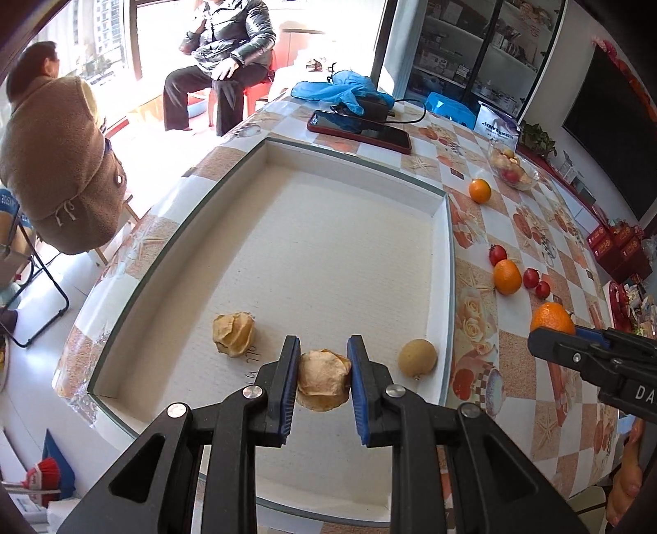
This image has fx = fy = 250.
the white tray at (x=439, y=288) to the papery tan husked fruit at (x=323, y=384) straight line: 13.8 centimeters
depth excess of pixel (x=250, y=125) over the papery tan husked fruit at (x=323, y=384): 21.5 centimeters
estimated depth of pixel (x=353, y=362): 9.7 centimeters
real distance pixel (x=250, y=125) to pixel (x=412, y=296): 31.7 centimeters
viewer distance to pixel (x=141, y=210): 90.4 centimeters
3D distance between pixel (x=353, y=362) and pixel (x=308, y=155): 22.5 centimeters
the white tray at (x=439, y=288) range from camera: 18.8 centimeters
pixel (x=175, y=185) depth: 22.8 centimeters
